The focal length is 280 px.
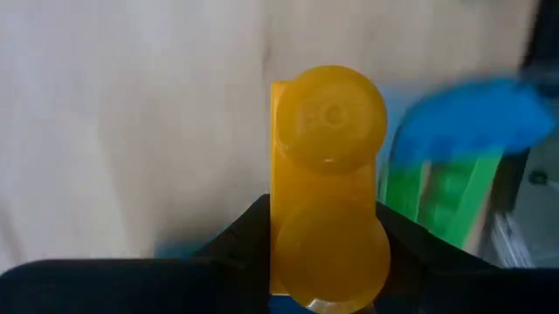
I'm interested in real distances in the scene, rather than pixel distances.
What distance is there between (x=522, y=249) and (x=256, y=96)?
310mm

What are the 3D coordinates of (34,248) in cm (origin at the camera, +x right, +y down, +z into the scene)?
(-23.1, 8.2, 26.0)

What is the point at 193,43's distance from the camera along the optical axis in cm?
21.8

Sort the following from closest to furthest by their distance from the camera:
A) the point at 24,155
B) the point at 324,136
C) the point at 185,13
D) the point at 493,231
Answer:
the point at 324,136
the point at 185,13
the point at 24,155
the point at 493,231

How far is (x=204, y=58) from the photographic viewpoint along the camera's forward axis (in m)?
0.222

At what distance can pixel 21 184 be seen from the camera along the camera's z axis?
0.786ft

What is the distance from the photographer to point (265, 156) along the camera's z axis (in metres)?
0.256

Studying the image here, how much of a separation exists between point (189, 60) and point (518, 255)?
366 mm

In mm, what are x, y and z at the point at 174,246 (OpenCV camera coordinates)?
(-106, 85, 277)

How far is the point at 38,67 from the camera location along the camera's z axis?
211 millimetres

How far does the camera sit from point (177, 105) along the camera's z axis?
232 mm

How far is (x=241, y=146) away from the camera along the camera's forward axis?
0.820 feet

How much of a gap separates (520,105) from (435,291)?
259mm

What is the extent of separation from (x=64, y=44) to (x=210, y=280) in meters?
0.250

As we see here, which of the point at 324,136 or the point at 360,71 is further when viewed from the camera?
the point at 360,71

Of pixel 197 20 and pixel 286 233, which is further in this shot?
pixel 197 20

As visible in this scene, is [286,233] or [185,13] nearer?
[286,233]

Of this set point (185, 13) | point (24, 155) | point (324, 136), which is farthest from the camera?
point (24, 155)

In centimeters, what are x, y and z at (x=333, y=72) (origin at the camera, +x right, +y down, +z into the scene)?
(1.3, -2.2, 7.0)

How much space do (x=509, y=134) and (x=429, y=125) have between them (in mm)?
73

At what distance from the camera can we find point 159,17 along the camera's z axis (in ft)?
0.686

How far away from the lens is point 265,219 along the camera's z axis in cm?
8.3

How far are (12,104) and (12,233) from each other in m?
0.120
